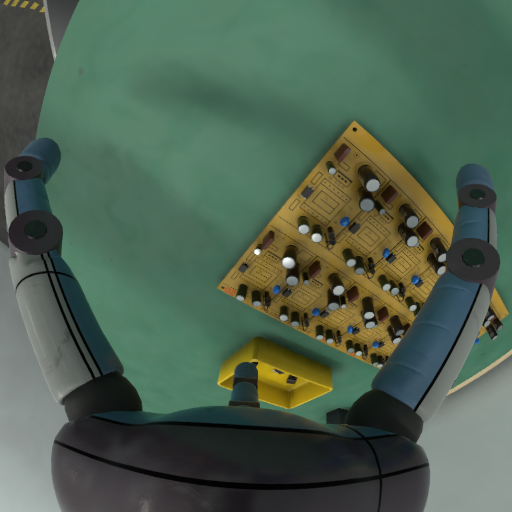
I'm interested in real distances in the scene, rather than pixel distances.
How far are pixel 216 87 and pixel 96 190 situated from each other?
0.113 metres

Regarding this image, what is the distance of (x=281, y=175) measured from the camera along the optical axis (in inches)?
5.83

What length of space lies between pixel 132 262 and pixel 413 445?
0.704 ft

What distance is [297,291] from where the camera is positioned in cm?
19.2

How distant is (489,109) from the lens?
9.9cm

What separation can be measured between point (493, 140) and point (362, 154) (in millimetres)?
100

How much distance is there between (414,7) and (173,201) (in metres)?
0.192

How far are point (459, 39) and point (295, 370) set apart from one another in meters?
0.285

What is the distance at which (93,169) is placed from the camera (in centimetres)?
15.4

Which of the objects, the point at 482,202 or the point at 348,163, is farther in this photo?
the point at 348,163

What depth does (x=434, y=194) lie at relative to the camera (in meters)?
0.140

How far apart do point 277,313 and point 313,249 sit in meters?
0.067

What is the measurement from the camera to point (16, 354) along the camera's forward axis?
1036 millimetres

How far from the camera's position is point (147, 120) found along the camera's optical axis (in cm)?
13.4

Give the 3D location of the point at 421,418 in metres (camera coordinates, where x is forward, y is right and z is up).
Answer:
(0.042, 0.036, -0.035)

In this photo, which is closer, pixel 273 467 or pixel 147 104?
pixel 273 467

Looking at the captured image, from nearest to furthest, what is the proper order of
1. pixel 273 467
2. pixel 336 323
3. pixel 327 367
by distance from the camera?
pixel 273 467 → pixel 336 323 → pixel 327 367

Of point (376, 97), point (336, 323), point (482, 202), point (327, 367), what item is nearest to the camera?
point (482, 202)

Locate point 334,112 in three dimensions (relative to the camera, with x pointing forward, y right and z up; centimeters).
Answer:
(12.3, 4.2, 7.7)

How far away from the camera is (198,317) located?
0.231 m

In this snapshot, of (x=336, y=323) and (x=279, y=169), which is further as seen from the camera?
(x=336, y=323)

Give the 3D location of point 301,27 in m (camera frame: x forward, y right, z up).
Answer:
(0.097, 0.023, 0.116)

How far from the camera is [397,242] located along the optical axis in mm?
158
